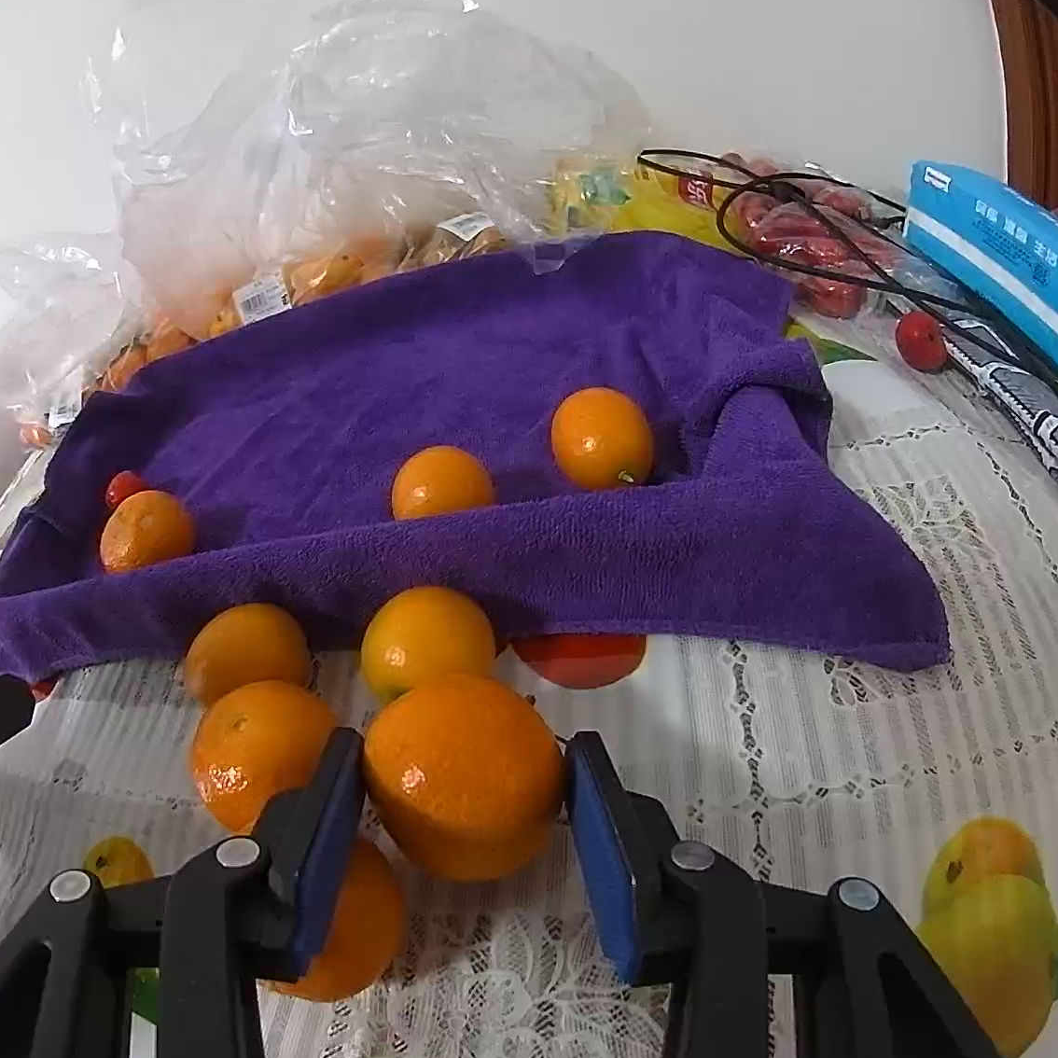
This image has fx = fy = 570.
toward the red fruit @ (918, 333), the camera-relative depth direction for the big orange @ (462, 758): farther
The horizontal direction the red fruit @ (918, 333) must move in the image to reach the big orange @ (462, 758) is left.
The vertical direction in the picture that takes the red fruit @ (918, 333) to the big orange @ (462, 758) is down.
